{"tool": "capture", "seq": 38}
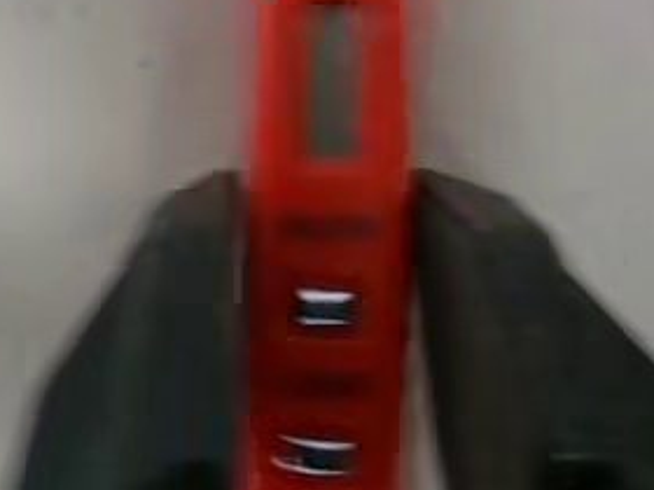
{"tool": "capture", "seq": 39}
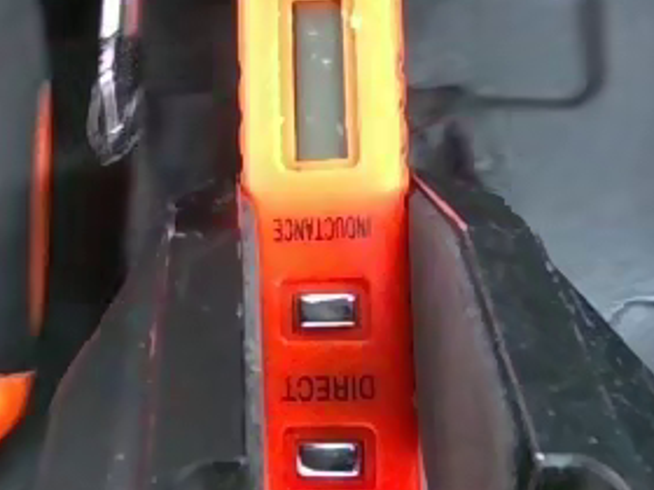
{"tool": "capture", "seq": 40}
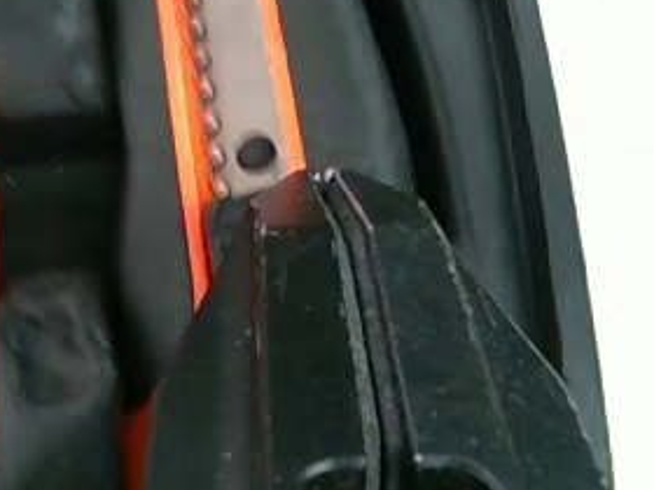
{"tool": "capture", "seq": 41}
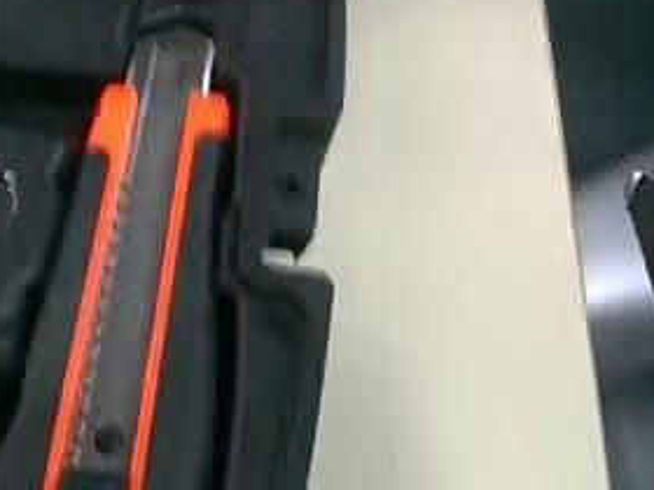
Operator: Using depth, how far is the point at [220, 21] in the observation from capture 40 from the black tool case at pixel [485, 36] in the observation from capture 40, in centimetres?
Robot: roughly 3cm
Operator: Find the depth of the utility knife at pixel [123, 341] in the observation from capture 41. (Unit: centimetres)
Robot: roughly 17cm
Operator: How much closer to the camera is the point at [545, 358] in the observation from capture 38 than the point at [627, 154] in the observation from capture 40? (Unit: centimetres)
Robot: 6cm
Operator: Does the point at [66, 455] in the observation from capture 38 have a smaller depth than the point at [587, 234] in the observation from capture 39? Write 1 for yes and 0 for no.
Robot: 1
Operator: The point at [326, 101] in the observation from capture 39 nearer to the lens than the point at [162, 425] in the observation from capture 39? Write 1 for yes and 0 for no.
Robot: 0
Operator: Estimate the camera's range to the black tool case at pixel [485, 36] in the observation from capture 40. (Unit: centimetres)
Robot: roughly 12cm
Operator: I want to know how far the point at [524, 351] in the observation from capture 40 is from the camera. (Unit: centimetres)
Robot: roughly 7cm
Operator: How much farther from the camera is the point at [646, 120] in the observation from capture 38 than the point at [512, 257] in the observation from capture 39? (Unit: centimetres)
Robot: 2cm
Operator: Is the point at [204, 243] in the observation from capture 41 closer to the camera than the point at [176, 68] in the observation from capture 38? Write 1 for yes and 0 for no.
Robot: 0
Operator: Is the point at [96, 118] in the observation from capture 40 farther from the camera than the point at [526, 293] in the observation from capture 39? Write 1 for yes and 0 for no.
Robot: 1
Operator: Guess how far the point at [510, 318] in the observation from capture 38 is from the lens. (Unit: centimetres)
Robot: roughly 8cm
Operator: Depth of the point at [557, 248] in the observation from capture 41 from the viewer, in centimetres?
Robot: roughly 20cm
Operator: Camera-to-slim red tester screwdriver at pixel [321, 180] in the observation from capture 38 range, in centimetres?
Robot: roughly 9cm
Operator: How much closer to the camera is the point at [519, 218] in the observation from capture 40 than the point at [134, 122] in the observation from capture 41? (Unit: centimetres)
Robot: 8cm
